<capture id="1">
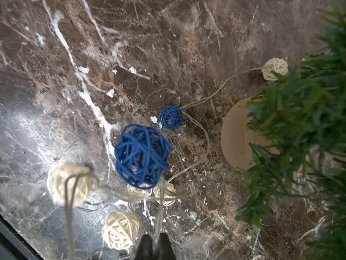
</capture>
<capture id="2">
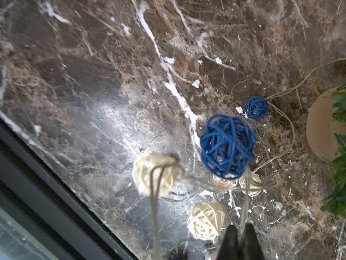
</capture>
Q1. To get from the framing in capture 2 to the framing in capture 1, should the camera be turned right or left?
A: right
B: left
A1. A

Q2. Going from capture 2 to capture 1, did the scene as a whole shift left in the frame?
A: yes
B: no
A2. A

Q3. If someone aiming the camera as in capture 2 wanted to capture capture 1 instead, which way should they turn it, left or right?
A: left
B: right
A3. B

